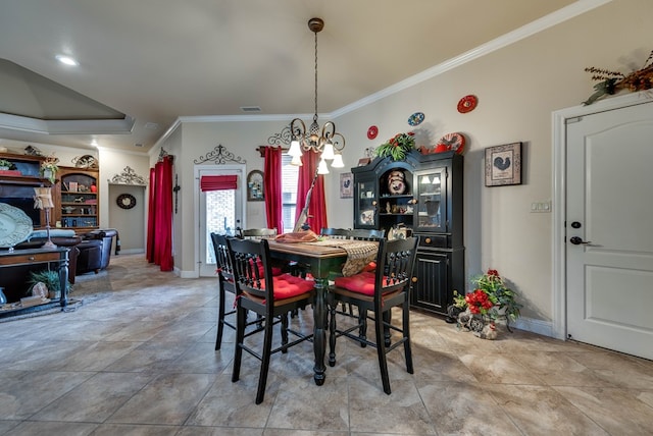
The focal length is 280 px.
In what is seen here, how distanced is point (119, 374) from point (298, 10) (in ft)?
10.4

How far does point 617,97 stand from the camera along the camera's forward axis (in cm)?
225

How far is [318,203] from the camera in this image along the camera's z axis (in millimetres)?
4633

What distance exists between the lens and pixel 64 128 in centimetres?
595

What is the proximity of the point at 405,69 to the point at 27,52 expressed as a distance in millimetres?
4275

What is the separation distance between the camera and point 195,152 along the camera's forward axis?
5012 mm

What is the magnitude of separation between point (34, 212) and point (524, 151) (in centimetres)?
945

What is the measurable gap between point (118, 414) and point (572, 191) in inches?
147

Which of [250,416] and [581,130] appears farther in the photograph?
[581,130]

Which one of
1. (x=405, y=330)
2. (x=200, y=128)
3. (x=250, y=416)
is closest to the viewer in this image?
(x=250, y=416)

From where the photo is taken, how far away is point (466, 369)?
80.5 inches

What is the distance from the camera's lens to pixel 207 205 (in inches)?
199

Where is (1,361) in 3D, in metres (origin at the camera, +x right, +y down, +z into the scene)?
(-2.50, 1.10, 2.16)

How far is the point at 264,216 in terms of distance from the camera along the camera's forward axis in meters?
4.93

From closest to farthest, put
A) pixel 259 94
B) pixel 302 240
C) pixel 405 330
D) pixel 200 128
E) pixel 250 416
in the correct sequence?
1. pixel 250 416
2. pixel 405 330
3. pixel 302 240
4. pixel 259 94
5. pixel 200 128

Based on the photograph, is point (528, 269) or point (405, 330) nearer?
point (405, 330)

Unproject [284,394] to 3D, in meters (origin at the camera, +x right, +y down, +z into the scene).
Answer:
(-0.27, 1.11, 1.76)

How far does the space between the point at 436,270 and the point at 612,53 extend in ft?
7.69

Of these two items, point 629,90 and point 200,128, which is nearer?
point 629,90

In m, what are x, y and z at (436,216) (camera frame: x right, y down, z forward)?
(1.22, -0.02, 3.11)

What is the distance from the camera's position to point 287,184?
493 centimetres

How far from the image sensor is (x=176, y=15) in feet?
8.12

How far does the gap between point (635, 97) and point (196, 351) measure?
4046 millimetres
